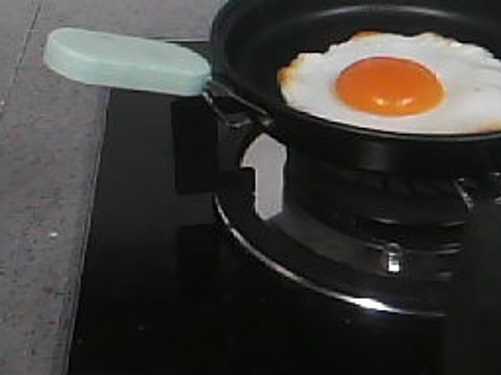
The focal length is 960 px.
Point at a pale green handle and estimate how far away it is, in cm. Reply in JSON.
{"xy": [99, 57], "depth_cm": 33.8}
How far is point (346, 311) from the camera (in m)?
0.383
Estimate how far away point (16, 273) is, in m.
0.420
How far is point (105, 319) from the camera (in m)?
0.389
